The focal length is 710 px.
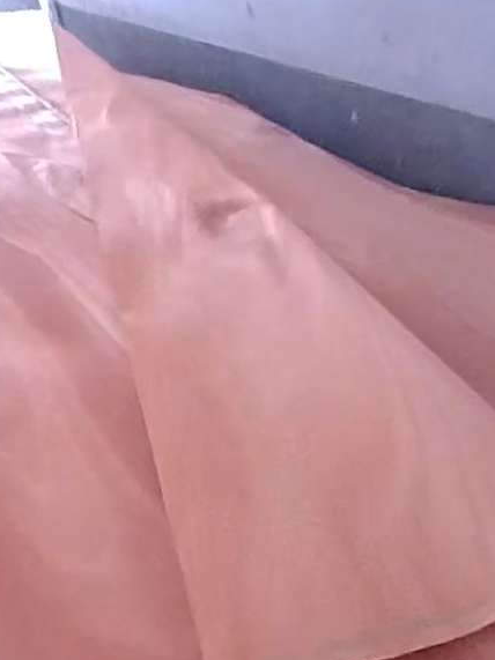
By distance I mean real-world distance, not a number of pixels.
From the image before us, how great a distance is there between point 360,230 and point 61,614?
67.1cm

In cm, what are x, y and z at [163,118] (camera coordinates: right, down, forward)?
(-13.6, -34.5, 122.8)

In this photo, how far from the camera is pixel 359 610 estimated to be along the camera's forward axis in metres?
0.503

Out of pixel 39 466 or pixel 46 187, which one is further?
pixel 46 187

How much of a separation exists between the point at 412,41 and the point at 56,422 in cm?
86.4

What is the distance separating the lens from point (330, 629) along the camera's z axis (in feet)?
1.605

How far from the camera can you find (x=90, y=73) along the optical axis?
56.16 inches

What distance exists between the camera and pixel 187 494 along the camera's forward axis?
1.940 ft

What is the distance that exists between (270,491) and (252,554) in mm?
66

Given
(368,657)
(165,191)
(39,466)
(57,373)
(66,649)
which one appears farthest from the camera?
(165,191)

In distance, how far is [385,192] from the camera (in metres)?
1.132

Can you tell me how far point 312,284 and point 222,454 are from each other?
0.864ft

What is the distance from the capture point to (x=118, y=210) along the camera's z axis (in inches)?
39.95

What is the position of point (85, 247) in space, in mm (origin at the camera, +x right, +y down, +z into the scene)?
(-208, -104, 953)

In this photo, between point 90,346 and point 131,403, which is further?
point 90,346

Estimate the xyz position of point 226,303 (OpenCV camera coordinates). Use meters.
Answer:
(-0.023, -0.029, 0.817)

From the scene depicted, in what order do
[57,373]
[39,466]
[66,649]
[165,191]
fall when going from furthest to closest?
1. [165,191]
2. [57,373]
3. [39,466]
4. [66,649]

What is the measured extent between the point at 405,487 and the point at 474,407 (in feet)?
0.330

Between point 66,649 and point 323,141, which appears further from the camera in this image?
point 323,141

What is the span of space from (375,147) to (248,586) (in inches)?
39.42

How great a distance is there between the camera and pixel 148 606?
1.743 ft

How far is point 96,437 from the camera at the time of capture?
0.669m

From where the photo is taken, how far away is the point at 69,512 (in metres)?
0.615
